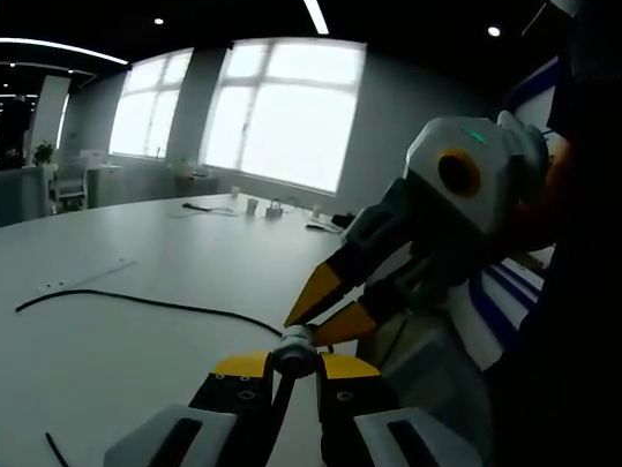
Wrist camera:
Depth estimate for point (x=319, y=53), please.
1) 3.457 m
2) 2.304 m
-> 2
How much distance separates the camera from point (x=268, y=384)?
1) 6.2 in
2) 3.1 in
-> 2
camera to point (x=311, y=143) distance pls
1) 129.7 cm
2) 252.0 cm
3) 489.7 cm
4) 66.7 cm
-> 2
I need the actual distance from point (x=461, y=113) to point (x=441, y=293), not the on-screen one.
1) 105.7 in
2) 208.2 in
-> 1
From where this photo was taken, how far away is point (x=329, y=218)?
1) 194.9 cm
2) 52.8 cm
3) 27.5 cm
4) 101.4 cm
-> 1
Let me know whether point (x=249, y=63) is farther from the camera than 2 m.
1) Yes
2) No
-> 1
